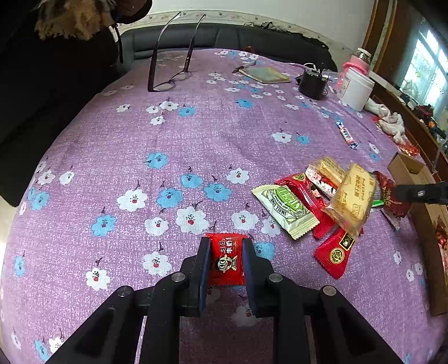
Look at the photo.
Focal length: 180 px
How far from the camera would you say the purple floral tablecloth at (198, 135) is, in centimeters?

That's 20.0 cm.

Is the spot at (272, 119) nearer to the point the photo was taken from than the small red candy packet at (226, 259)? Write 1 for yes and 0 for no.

0

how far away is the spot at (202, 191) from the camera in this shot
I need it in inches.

It's 6.0 in away.

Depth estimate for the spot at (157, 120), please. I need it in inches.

Estimated at 8.3 in.

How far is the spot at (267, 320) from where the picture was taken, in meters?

0.093 m or so.

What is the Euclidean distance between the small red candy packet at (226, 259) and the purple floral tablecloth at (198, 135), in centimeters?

Best guess: 14.1 cm.

